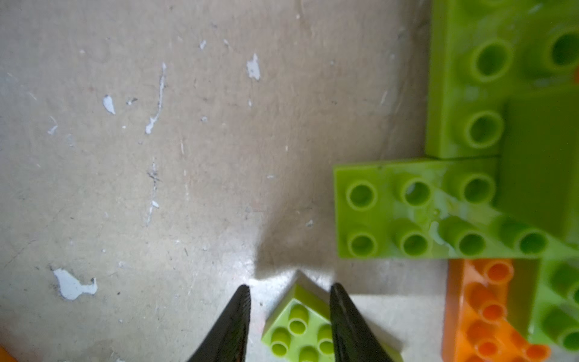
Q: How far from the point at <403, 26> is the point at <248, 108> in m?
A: My estimate is 0.064 meters.
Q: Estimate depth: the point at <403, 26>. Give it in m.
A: Roughly 0.072 meters.
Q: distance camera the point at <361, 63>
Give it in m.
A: I'd say 0.077 meters.
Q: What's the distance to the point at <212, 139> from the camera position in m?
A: 0.092 meters.
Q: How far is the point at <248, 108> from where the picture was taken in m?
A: 0.086 meters.
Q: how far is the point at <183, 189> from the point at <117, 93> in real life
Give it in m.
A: Just about 0.050 meters.
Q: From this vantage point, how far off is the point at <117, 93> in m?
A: 0.093 meters from the camera.
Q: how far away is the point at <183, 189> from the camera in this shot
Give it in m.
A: 0.099 meters or so.
